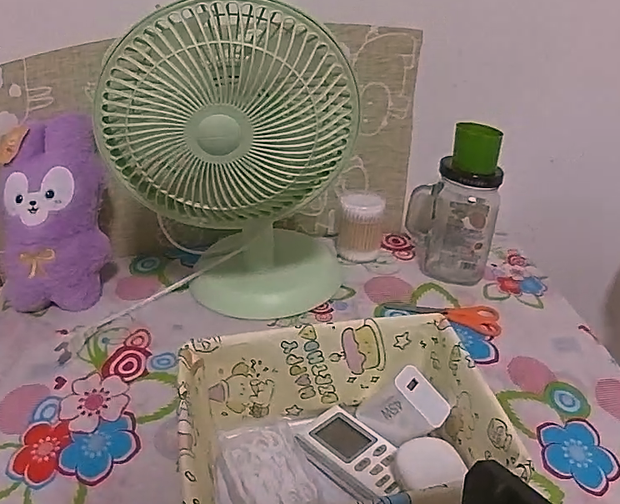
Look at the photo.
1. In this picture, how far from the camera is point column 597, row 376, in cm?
Around 46.1 cm
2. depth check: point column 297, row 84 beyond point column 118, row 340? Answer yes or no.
No
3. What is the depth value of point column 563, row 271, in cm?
Around 81.2 cm
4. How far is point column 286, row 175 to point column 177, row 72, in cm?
Around 12.3 cm
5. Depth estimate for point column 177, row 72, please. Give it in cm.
Around 36.3 cm
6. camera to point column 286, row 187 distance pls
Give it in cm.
Around 42.8 cm
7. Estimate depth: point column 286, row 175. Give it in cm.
Around 42.1 cm
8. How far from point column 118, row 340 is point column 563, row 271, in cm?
Around 70.8 cm
